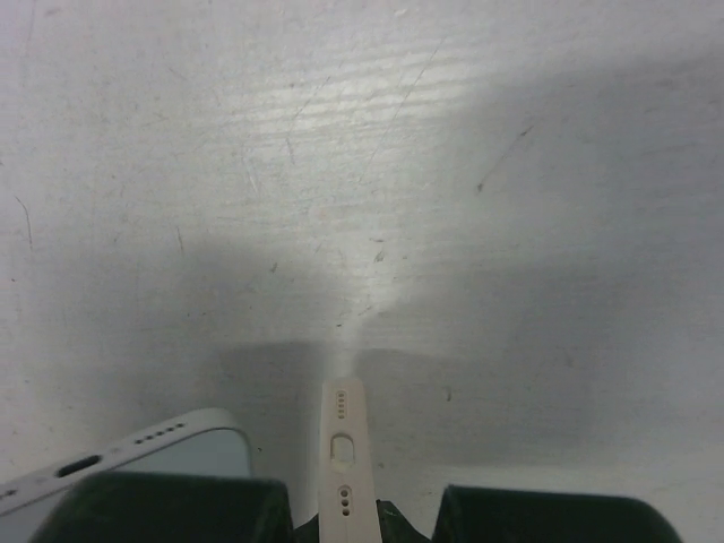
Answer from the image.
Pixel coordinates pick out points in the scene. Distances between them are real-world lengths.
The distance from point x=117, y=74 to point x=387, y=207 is 8.5 cm.
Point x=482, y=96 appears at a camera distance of 10.6 cm.
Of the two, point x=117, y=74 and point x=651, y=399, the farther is point x=651, y=399.
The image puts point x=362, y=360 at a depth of 16.4 cm.
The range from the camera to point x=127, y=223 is 15.6 cm.
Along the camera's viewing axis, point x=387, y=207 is 12.9 cm out.
